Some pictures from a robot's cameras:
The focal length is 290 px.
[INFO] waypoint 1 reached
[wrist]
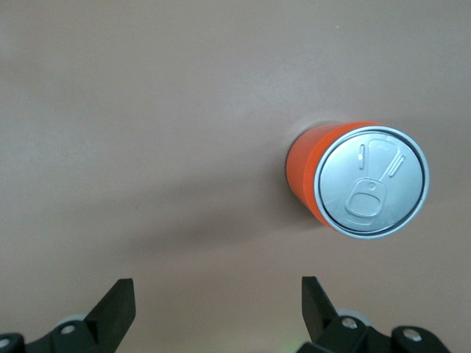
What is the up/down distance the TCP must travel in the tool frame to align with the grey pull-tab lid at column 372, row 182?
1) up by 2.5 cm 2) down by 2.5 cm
1
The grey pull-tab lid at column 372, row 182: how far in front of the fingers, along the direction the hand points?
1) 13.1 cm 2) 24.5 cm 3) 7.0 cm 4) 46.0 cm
2
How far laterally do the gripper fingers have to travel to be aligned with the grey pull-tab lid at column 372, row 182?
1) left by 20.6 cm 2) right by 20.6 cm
2
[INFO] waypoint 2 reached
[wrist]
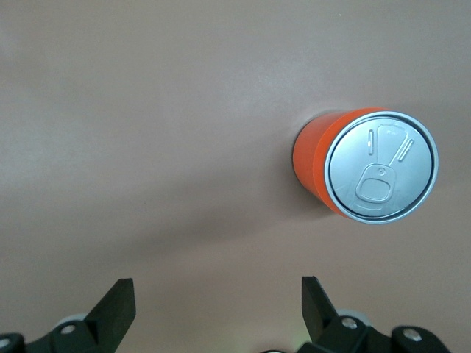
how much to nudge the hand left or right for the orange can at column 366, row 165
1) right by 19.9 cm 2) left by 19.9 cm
1
